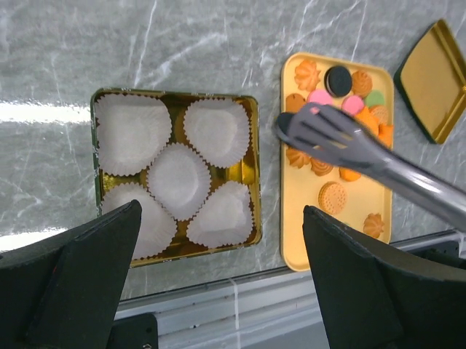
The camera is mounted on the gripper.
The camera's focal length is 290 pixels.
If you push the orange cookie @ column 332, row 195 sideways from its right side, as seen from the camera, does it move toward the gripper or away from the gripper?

Toward the gripper

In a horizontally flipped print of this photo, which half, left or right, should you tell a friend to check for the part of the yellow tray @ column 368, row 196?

Left

